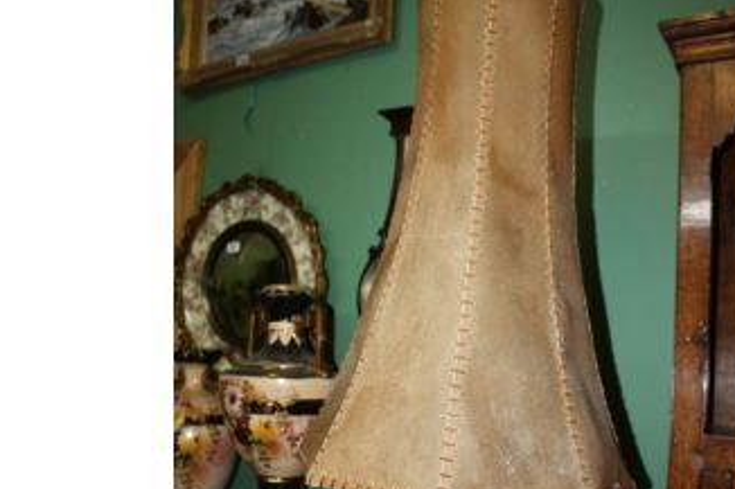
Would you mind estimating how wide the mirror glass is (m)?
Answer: 0.17 m
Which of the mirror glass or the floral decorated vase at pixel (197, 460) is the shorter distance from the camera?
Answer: The floral decorated vase
